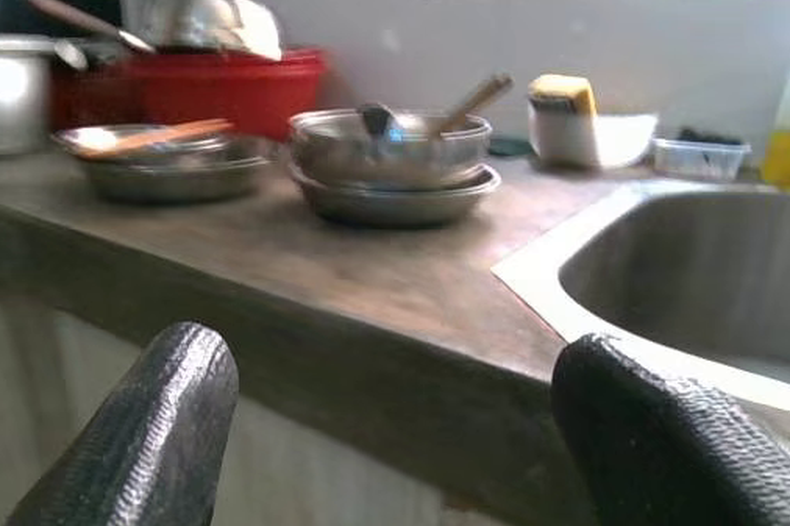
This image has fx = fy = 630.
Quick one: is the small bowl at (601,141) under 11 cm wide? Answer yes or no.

yes

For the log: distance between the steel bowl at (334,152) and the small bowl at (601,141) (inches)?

That's roughly 14.0 in.

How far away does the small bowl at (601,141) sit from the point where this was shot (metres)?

It's roughly 0.652 m from the lens.

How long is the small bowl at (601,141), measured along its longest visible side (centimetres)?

Estimated 12.5 cm.

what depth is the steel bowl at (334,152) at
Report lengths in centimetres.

It's about 43.2 cm away.

